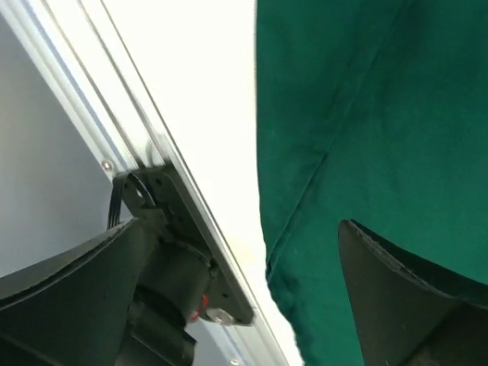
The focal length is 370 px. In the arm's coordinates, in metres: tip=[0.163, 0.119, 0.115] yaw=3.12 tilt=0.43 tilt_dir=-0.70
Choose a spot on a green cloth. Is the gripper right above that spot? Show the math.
Green cloth: pixel (406, 67)
Spot straight below the gripper: (301, 124)
Offset right in the image ≈ 0.052 m
Offset up in the image ≈ 0.040 m
Image right, in the arm's axes = (cos(yaw), sin(yaw)) = (cos(3.12), sin(3.12)) = (-1.000, 0.022)
Image up, in the arm's axes = (-sin(yaw), cos(yaw)) = (-0.022, -1.000)
Move = offset right · image right + offset up · image up = 0.052 · (-1.000, 0.022) + 0.040 · (-0.022, -1.000) = (-0.053, -0.039) m
New position = tip + move = (0.163, 0.119) + (-0.053, -0.039) = (0.110, 0.080) m
Length of the move = √((-0.053)² + (-0.039)²) = 0.066 m
Lined up (within 0.02 m)? 0.066 ≥ 0.02, so no
